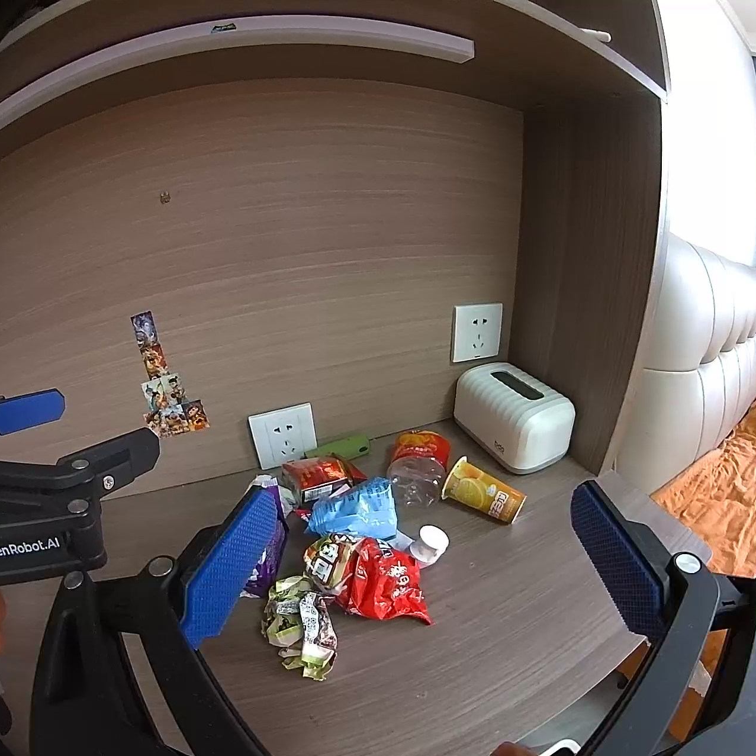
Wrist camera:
If you counted objects on each side of the photo's vertical midline, which side's count, left or right, would leave out the white toaster-like box near (512, 418)? left
To photograph it on a seamless paper sweep, which of the white toaster-like box near (512, 418) or the yellow paper cup near (483, 492) would need the shorter sheet? the yellow paper cup
After a quarter turn to the left, which edge would the white toaster-like box near (512, 418) be closer to, the top or bottom? top
